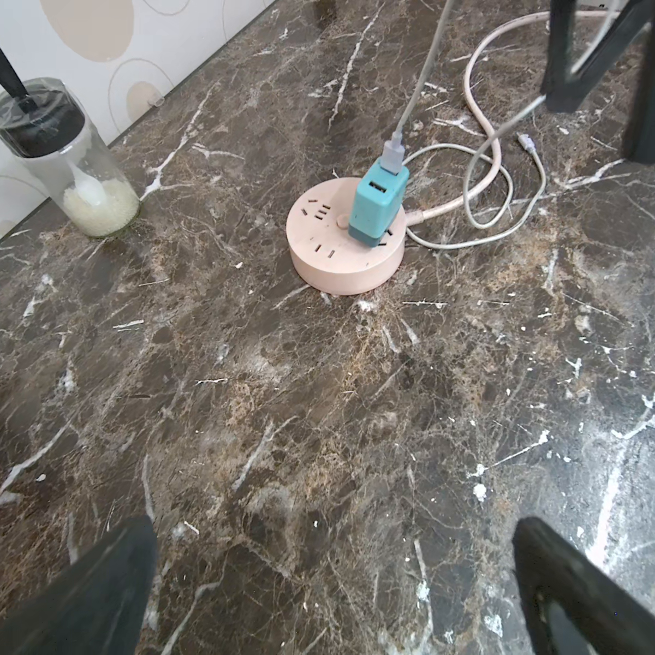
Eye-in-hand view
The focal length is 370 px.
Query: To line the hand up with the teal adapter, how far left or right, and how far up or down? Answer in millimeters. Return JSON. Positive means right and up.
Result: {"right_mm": 34, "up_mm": 54}
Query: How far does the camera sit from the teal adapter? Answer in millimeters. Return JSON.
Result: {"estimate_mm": 250}
